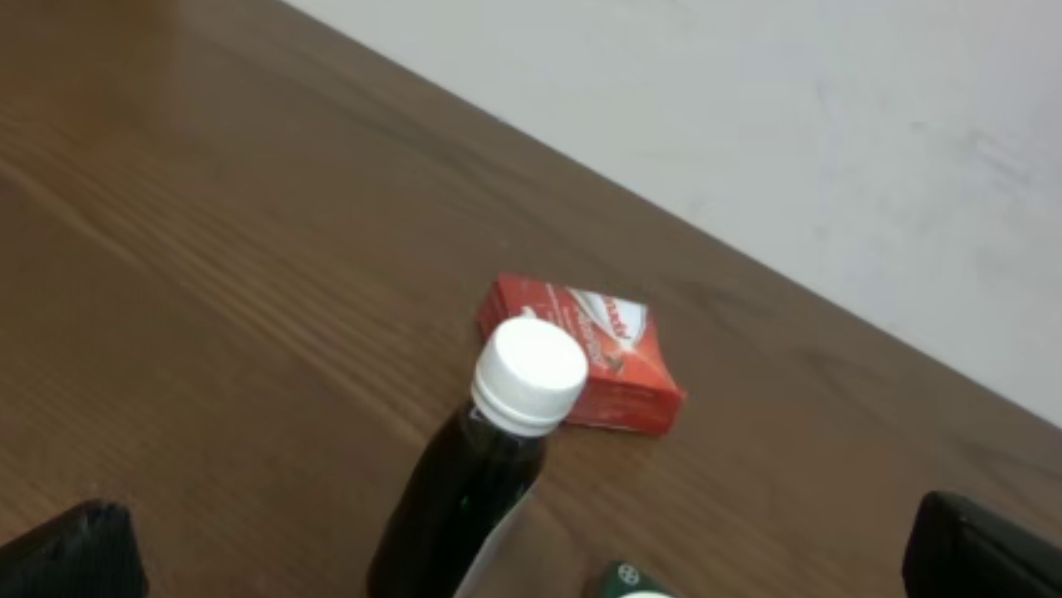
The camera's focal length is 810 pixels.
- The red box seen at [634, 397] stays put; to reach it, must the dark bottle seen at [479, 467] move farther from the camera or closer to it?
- Farther
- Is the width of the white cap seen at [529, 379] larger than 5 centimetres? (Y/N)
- N
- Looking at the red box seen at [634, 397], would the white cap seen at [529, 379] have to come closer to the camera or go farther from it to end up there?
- Farther
